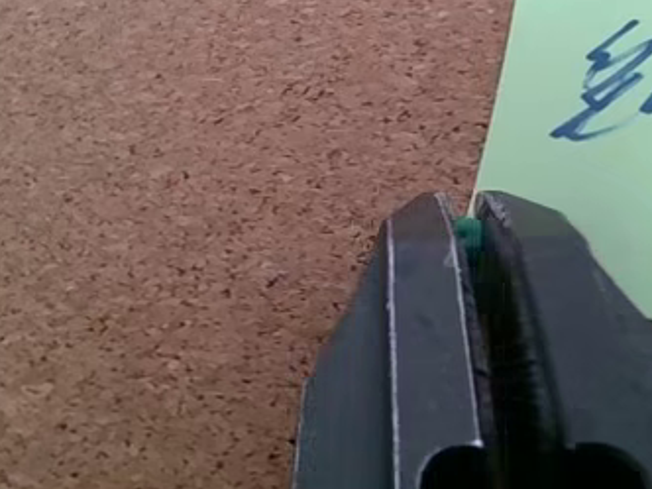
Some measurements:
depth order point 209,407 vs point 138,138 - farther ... point 138,138
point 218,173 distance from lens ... 13.0 cm
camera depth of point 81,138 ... 14.3 cm
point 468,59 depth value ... 13.5 cm
